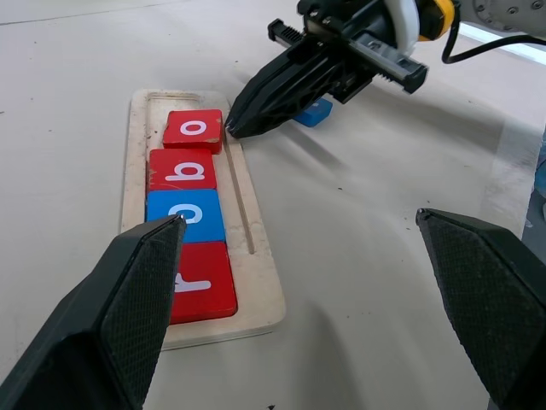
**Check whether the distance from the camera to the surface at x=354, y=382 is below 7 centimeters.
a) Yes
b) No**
b

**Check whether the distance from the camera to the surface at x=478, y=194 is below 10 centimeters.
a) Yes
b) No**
b

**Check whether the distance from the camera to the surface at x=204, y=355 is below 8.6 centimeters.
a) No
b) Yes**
a

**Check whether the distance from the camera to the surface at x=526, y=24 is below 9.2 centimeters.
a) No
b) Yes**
a

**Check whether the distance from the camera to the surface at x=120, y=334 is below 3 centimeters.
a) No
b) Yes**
a

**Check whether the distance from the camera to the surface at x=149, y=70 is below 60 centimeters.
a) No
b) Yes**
b

